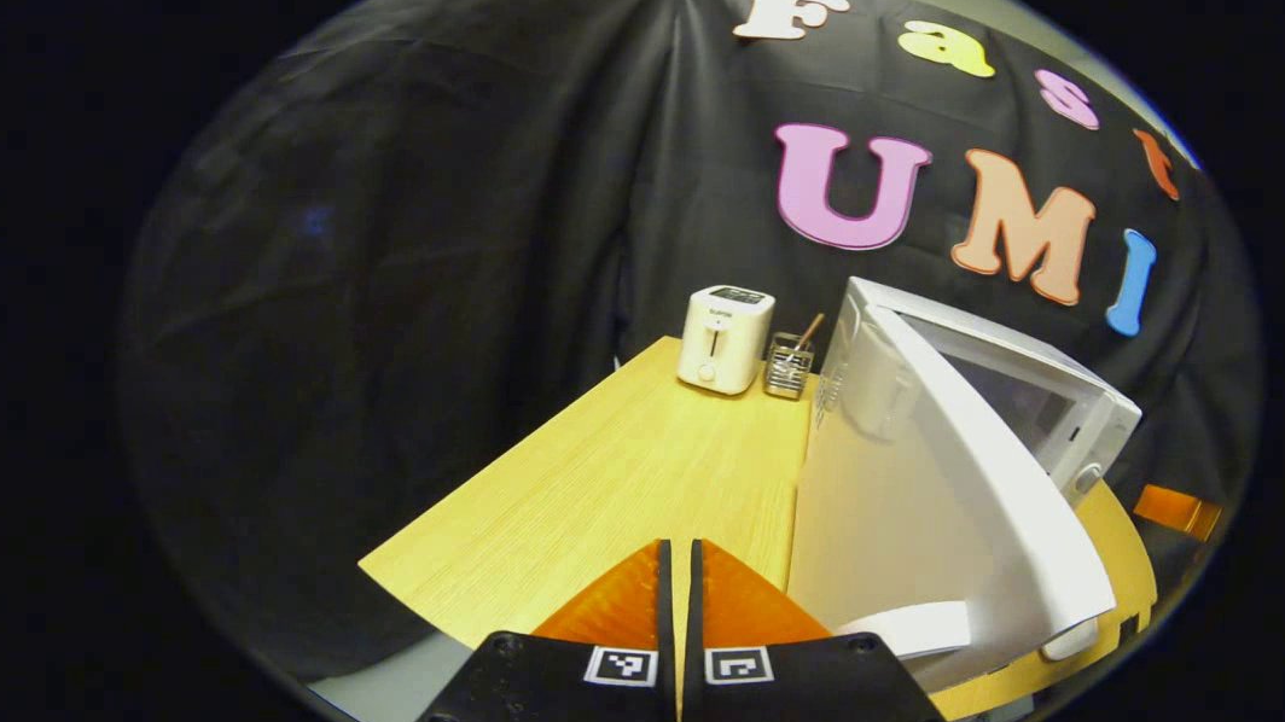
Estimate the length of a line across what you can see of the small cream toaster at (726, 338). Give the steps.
Real size ≈ 13.2 cm
Edges: (683, 328), (762, 348)
Apparent size = √((762 - 683)² + (348 - 328)²) = 81 px
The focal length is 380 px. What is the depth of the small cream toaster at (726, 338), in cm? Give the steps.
Distance from the camera = focal length · real size / apparent size = 380 · 13.2 / 81 = 61.9 cm
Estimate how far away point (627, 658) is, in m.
0.061
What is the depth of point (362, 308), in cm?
33.8
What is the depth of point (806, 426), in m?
0.581
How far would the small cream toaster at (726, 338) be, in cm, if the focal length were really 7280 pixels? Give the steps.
Distance from the camera = focal length · real size / apparent size = 7280 · 13.2 / 81 = 1186.4 cm
